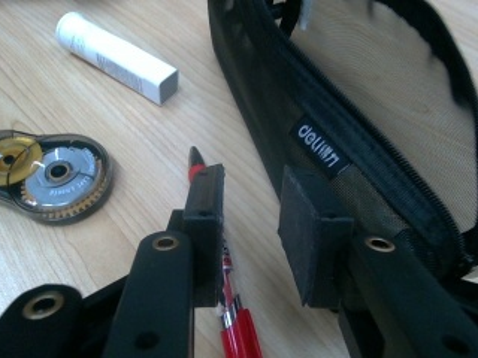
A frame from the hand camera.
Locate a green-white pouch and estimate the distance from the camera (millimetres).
I can't see the green-white pouch here.
Where in the image do you see the correction tape roller, and how far from the camera (in millimetres)?
45,175, 158mm
At which pixel can you see the pen, and how far away, in millimetres?
238,330, 130mm
